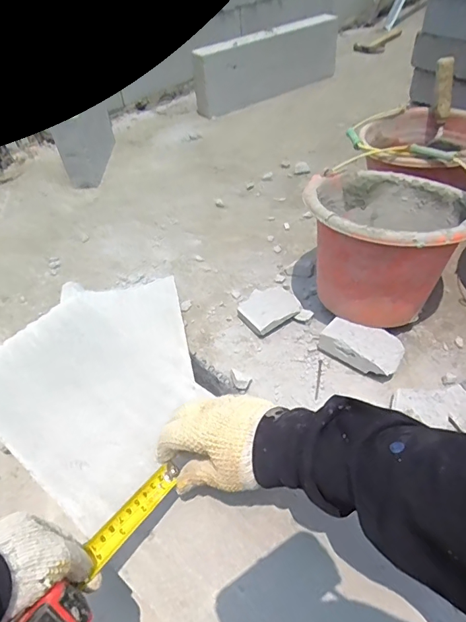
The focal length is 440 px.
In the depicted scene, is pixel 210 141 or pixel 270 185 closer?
pixel 270 185

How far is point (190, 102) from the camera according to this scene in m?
1.640

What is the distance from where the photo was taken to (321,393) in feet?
2.318

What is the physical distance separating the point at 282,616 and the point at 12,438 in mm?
337

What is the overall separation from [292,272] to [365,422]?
0.602 m

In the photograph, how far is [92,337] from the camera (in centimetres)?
59.6

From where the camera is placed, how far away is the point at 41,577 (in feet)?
0.943

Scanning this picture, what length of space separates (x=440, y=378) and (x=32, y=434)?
59.4cm

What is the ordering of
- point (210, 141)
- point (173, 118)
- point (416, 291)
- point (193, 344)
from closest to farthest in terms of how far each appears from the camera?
point (416, 291)
point (193, 344)
point (210, 141)
point (173, 118)

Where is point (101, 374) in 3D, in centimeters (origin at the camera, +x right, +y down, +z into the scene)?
(-16.5, 7.9, 55.5)

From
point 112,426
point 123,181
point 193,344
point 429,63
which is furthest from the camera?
point 123,181

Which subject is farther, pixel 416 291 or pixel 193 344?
pixel 193 344

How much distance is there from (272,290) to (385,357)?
0.250m

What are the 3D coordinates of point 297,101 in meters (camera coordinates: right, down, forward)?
(0.245, -0.797, 1.677)

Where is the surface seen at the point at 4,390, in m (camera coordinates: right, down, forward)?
(-0.283, 0.099, 0.548)

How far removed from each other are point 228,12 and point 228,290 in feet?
4.717

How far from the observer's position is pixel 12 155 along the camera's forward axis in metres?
1.370

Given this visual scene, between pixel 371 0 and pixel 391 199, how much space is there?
6.808 feet

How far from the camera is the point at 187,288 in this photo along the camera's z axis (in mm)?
894

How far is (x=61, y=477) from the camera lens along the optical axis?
468mm

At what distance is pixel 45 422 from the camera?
513mm

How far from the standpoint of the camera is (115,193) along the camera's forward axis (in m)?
1.192

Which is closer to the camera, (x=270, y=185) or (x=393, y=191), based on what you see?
(x=393, y=191)
